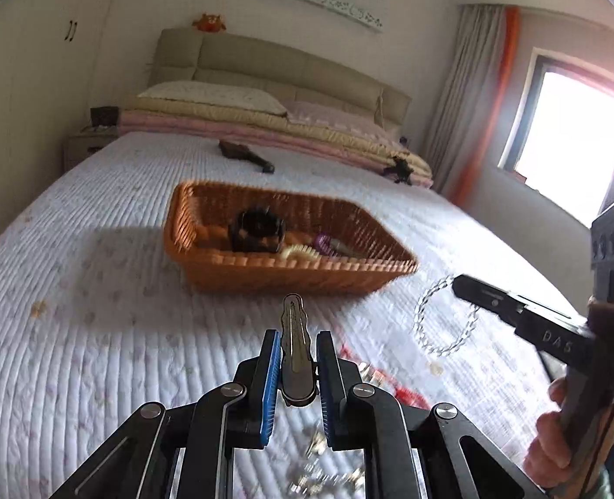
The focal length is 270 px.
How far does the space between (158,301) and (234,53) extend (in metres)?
1.707

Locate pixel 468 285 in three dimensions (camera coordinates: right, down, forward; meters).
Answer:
(0.117, 0.024, 0.170)

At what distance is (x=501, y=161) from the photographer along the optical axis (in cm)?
163.3

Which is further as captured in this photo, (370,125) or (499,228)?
(499,228)

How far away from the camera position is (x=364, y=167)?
4.527 feet

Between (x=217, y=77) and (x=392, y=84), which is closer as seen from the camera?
(x=217, y=77)

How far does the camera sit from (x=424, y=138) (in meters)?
2.199

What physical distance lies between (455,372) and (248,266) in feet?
0.842

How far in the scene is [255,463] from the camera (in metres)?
0.132

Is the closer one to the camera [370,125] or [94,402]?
[94,402]

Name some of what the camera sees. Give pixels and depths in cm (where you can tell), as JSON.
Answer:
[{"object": "clear bead bracelet", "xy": [442, 318]}, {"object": "metal hair clip", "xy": [296, 340], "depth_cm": 12.2}]

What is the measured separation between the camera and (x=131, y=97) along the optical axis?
84.6 cm

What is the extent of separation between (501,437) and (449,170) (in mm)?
2247

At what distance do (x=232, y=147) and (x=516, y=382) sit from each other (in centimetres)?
94.3

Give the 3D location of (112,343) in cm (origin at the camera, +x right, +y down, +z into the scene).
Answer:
(-15.9, 7.4, 16.9)

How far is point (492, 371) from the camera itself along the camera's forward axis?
0.271 metres

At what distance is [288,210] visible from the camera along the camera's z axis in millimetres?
403

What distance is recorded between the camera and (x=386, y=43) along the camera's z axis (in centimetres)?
162.6
